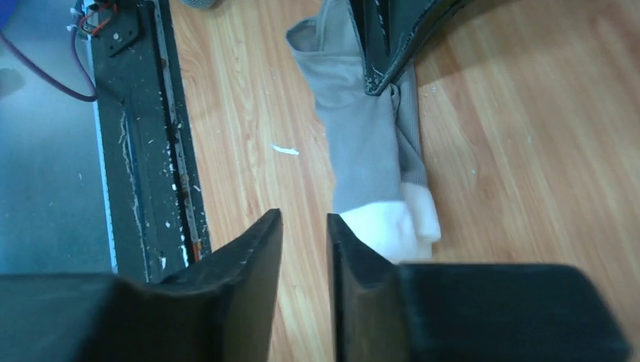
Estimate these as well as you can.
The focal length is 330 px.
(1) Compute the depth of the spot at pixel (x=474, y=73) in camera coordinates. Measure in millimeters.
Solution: 239 millimetres.
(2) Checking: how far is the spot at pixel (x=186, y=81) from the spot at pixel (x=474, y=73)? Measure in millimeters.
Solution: 303 millimetres.
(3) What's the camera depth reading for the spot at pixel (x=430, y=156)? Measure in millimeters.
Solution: 249 millimetres.
